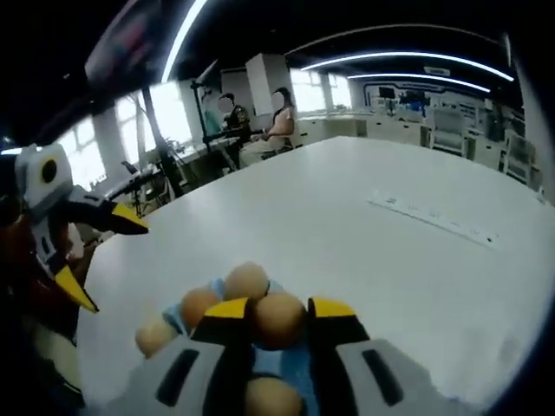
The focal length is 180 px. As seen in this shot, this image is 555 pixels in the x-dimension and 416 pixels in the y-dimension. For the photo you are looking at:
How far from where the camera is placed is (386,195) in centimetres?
29.9

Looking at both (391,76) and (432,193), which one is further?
(391,76)

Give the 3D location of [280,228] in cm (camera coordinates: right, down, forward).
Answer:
(0.0, 2.1, 27.6)

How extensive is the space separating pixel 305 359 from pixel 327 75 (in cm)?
645.9

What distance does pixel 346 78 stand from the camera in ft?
15.174

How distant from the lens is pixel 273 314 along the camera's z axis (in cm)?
10.4

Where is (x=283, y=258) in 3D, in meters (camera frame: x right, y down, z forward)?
(0.004, 0.055, 0.220)

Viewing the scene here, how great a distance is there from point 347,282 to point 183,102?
4.720 m

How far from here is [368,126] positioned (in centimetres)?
204.6

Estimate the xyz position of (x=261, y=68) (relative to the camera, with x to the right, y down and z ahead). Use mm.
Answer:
(-420, -3273, 3078)

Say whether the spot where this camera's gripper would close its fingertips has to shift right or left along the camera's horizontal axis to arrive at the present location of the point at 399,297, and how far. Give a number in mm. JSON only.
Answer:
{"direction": "right", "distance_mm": 105}

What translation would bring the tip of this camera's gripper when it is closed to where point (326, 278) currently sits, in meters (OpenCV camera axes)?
(0.038, 0.013, 0.053)

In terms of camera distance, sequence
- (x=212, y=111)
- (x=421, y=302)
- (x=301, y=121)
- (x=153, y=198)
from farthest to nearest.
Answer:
(x=301, y=121) > (x=153, y=198) > (x=212, y=111) > (x=421, y=302)

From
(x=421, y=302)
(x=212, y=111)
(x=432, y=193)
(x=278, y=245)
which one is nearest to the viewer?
(x=421, y=302)

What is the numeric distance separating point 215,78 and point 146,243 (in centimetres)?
155.0

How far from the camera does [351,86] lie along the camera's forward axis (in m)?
4.759

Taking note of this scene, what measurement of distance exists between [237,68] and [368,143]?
484.0cm

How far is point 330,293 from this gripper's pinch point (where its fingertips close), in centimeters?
5.8

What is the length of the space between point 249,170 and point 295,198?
0.291m

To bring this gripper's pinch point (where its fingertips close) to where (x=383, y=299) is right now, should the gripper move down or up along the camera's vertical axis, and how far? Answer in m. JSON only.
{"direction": "down", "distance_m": 0.027}

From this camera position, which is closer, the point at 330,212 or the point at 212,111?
the point at 330,212

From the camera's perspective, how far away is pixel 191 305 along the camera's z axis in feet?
0.395

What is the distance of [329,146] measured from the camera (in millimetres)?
707

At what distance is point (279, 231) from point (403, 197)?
239 millimetres

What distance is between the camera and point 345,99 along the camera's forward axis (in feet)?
16.208

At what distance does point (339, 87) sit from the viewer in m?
4.726

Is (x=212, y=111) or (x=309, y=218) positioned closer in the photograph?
(x=309, y=218)
